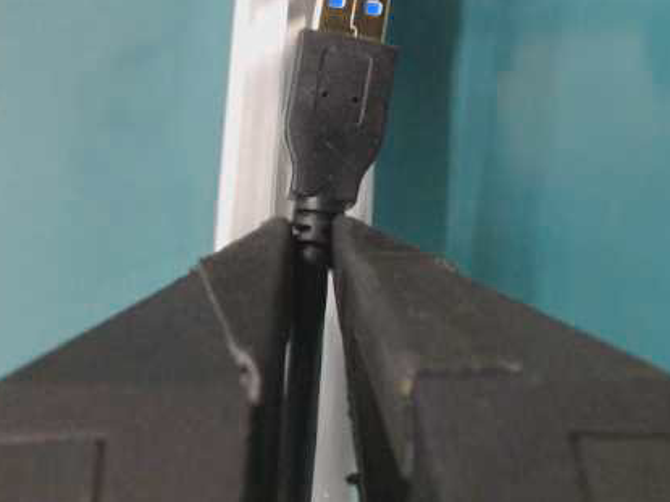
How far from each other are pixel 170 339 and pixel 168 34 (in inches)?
5.95

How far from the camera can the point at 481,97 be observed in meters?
0.24

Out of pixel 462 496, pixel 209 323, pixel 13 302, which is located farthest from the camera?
pixel 13 302

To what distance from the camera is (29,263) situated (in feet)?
0.71

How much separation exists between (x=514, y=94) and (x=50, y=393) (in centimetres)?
17.7

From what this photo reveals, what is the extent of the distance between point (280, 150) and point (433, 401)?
12.7cm

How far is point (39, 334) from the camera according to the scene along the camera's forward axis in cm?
21.4

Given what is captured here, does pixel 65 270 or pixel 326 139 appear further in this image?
pixel 65 270

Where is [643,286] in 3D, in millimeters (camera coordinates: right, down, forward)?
(66, 8, 230)

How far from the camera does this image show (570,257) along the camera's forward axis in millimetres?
230

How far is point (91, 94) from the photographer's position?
8.91 inches

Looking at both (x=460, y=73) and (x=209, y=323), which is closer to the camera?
(x=209, y=323)

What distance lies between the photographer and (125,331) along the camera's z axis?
9.4cm

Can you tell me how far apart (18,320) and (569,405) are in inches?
6.22

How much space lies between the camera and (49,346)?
0.21 meters

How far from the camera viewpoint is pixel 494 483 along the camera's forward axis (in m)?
0.07

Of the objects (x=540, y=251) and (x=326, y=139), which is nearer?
(x=326, y=139)

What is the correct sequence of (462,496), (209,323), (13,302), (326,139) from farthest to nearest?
(13,302) → (326,139) → (209,323) → (462,496)

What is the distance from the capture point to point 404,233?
22.7 cm

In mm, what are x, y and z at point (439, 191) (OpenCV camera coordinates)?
(23, -13, 230)

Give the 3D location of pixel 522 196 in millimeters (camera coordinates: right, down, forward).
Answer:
(41, -12, 232)

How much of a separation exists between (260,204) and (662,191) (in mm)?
93

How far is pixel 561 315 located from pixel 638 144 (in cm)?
4.4
